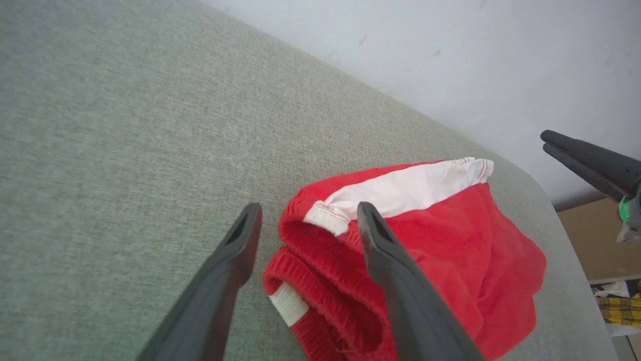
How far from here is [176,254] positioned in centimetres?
11.6

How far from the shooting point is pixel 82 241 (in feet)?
0.332

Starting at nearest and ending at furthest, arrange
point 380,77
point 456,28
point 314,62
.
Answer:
point 314,62 < point 456,28 < point 380,77

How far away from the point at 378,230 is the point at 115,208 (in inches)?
4.68

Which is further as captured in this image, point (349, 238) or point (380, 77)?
point (380, 77)

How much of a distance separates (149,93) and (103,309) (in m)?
0.120

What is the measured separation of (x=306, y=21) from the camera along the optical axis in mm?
372

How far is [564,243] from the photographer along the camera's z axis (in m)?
0.411

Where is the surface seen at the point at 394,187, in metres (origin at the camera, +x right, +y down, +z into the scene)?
(0.058, 0.010, 0.189)

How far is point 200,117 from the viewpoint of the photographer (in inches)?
6.25

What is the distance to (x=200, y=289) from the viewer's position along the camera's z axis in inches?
2.53

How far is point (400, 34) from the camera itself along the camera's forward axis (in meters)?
0.384

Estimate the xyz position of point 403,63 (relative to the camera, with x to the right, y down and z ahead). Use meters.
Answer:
(0.149, -0.194, 0.430)

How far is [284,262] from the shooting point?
0.121m

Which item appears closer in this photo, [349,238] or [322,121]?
[349,238]

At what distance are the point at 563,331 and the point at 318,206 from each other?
14.41 inches

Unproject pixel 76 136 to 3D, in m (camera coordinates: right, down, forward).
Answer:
(-0.122, -0.019, 0.119)

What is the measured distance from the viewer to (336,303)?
116mm

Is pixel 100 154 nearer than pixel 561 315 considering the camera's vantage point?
Yes

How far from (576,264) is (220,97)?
0.601 metres

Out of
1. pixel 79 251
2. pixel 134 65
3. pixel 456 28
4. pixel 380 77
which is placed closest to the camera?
pixel 79 251

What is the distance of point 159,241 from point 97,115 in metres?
0.079

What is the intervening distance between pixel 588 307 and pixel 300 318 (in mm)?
499
